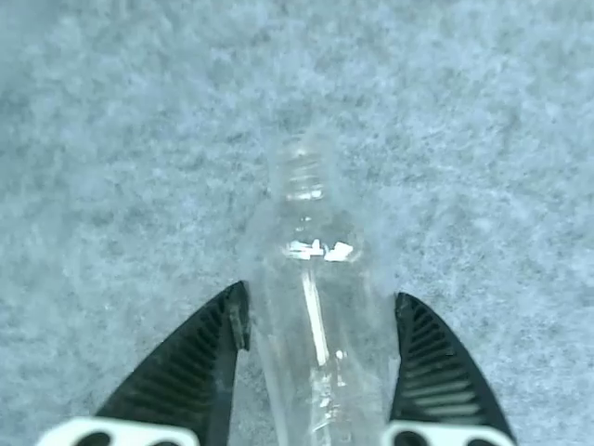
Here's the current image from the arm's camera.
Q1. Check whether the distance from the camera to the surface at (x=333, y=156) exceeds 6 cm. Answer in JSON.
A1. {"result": true}

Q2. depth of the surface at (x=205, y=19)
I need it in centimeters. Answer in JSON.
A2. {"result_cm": 11.2}

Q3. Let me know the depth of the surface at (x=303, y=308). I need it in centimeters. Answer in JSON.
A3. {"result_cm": 13.6}

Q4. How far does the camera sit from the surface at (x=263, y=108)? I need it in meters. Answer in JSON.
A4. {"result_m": 0.120}

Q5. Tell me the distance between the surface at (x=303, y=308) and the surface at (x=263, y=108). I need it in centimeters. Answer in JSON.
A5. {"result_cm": 6.4}

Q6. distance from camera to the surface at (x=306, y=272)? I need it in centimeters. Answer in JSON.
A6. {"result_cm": 13.1}

